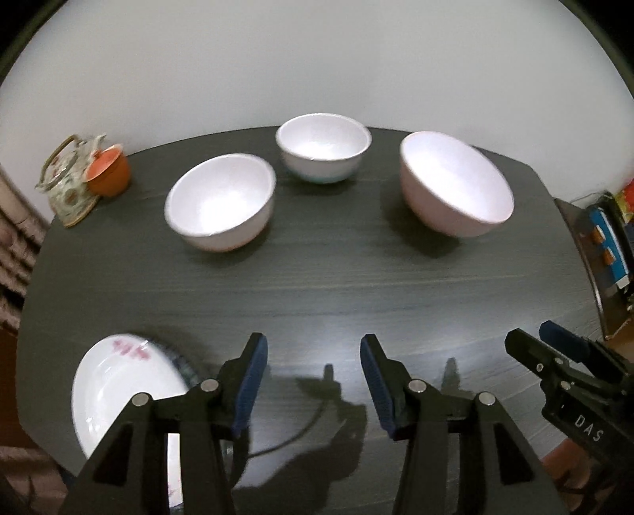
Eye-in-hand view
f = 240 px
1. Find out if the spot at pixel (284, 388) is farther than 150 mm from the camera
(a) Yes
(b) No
a
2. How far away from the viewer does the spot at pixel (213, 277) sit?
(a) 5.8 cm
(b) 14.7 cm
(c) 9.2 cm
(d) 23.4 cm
d
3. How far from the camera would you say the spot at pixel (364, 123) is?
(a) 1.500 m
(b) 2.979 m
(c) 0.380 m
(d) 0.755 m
c
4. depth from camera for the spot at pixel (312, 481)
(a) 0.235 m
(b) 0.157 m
b
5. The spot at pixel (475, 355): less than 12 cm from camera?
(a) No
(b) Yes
a
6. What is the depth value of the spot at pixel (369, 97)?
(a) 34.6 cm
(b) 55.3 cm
a
